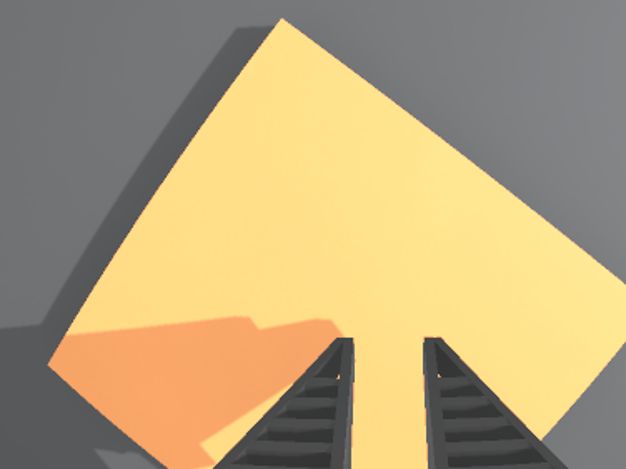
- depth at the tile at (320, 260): 110mm
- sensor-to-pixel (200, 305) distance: 115mm
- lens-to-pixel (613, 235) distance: 107mm
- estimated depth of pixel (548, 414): 107mm
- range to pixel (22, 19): 122mm
